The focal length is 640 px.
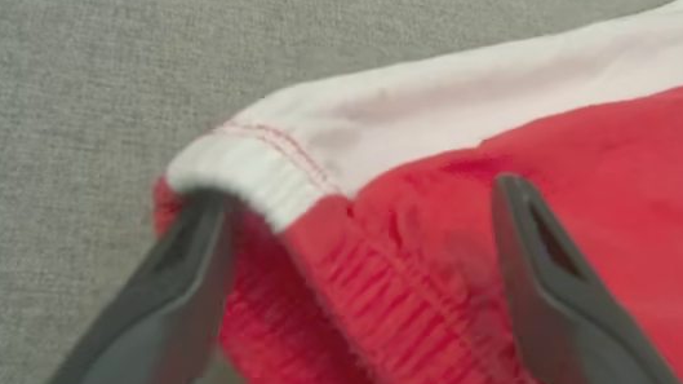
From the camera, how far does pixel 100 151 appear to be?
0.472 feet

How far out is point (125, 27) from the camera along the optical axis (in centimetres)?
16.6

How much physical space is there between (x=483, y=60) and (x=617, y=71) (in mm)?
60

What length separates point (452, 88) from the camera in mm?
171

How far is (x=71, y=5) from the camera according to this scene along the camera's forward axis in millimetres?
165

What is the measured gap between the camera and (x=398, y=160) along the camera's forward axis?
0.155 meters

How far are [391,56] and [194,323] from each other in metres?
0.126

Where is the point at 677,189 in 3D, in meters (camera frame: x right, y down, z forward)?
(0.101, -0.001, 0.188)

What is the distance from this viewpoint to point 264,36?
17.9 cm

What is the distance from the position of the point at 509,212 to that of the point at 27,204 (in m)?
0.097

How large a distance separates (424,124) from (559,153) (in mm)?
43

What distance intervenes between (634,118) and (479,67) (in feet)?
0.187

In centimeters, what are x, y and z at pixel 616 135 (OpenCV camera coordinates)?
(8.4, -1.7, 19.1)

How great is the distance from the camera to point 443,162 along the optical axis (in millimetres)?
157

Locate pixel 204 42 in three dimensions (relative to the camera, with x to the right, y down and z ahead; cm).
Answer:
(-3.7, -4.1, 17.1)

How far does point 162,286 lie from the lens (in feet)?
0.274

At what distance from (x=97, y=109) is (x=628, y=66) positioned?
170mm

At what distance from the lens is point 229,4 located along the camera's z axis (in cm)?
18.3
